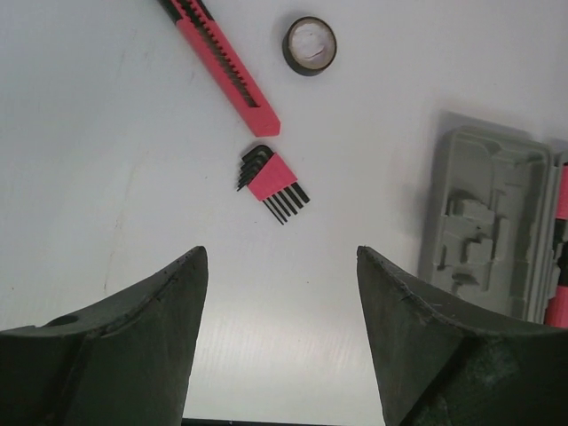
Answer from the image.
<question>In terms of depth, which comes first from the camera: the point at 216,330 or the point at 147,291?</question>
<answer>The point at 147,291</answer>
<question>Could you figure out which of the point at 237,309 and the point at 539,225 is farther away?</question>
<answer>The point at 539,225</answer>
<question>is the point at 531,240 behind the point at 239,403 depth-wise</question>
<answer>Yes</answer>
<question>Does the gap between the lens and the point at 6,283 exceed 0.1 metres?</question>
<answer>Yes</answer>
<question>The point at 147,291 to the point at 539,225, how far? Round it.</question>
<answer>0.37 metres</answer>
